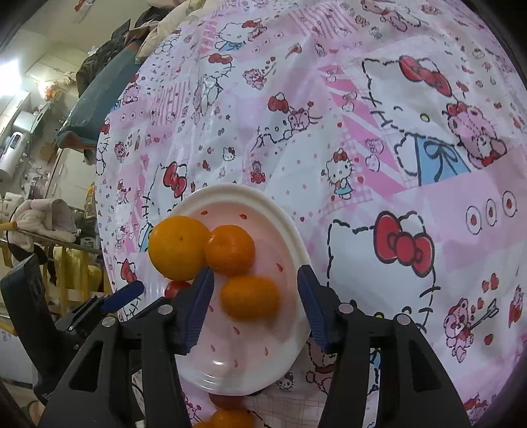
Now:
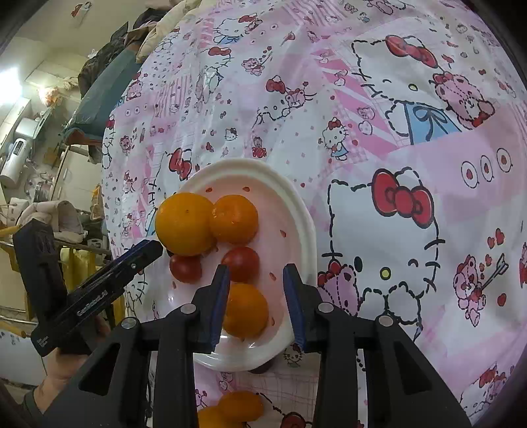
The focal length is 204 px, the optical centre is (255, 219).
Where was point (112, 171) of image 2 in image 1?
[105, 177]
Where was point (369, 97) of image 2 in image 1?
[379, 127]
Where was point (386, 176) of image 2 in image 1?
[390, 220]
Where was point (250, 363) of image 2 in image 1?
[245, 389]
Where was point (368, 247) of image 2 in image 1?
[364, 292]
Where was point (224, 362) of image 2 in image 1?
[220, 386]
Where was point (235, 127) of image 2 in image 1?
[233, 146]
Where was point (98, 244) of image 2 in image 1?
[91, 243]
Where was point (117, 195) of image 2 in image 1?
[110, 203]
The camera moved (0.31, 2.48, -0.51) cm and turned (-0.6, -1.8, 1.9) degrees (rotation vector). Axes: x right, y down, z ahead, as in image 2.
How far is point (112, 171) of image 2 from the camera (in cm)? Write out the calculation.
Match in image 1: (105, 177)
Lens distortion: too large to triangulate
Depth: about 36.3 cm
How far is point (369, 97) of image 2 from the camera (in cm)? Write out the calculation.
Match in image 1: (379, 127)
Lens distortion: too large to triangulate
Depth: about 12.6 cm
